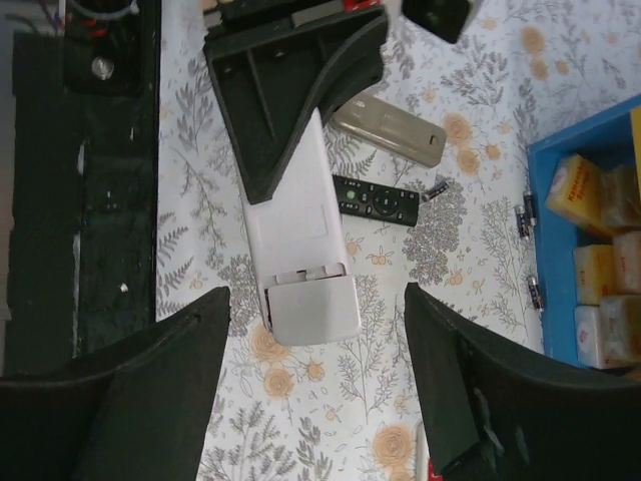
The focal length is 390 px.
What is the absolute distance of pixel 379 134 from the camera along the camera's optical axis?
16.72 inches

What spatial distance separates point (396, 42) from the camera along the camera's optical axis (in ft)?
1.524

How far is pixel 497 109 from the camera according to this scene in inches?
19.27

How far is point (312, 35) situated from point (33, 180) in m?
0.305

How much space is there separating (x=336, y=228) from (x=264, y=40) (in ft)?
0.345

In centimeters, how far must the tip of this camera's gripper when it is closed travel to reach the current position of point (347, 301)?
6.9

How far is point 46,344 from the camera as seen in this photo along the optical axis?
34.6 cm

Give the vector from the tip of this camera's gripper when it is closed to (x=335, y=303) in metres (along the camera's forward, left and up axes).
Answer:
(0.067, -0.009, -0.013)

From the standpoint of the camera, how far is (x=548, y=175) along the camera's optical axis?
1.579 ft

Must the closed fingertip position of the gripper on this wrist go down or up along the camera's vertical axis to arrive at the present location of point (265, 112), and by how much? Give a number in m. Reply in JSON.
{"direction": "up", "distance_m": 0.091}

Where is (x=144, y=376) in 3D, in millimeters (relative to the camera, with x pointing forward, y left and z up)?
(75, 34, -25)

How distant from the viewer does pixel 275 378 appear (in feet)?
1.281

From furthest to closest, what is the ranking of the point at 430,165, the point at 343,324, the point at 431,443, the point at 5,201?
the point at 430,165, the point at 5,201, the point at 343,324, the point at 431,443

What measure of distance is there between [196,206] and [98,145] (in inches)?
4.28

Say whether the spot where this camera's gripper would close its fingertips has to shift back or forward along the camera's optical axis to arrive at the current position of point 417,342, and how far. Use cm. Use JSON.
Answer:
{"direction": "back", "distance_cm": 2.3}

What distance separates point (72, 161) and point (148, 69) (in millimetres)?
118

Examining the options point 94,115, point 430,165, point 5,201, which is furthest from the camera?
point 430,165

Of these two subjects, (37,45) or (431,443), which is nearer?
(431,443)

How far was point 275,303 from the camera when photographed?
218 mm

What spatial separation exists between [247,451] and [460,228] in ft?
1.080

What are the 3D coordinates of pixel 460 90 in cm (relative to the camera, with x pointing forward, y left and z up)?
(47.9, -17.1, 18.9)

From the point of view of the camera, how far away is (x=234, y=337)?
15.17 inches

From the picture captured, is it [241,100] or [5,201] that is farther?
[5,201]

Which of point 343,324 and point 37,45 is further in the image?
point 37,45

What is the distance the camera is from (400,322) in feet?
1.405

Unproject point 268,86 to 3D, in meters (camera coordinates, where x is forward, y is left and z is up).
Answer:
(0.216, 0.029, 0.087)

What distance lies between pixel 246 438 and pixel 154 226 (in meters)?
0.223
